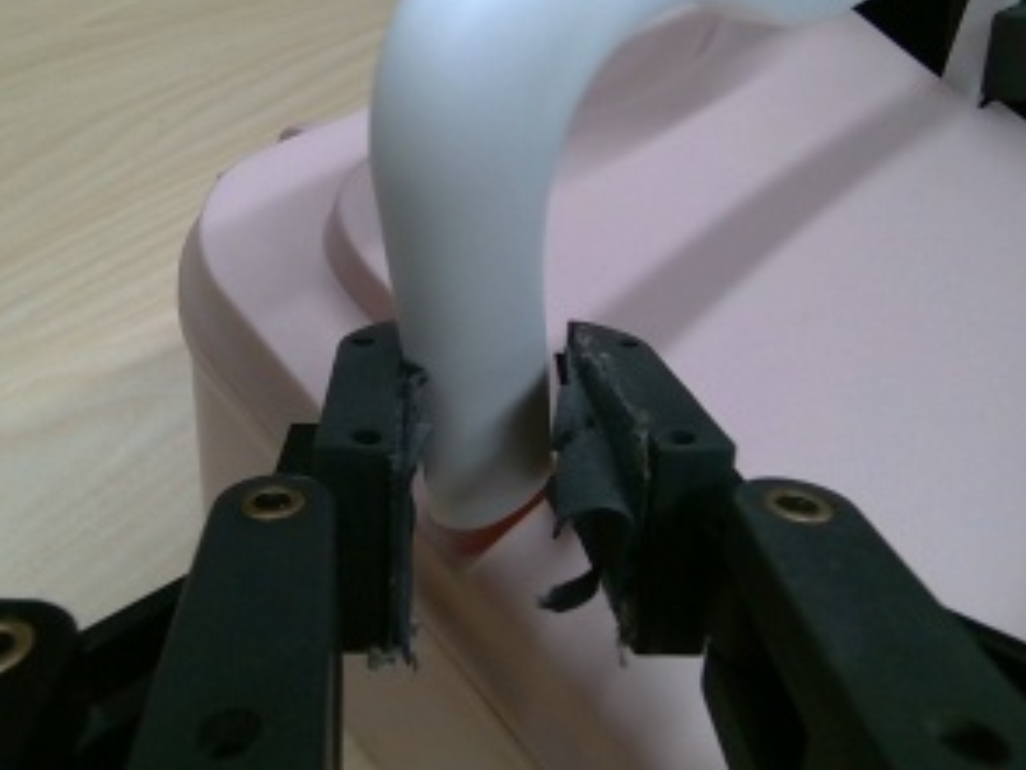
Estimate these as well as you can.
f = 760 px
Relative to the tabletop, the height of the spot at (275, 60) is 0 cm.
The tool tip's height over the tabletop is 16 cm.
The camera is 25 cm above the tabletop.
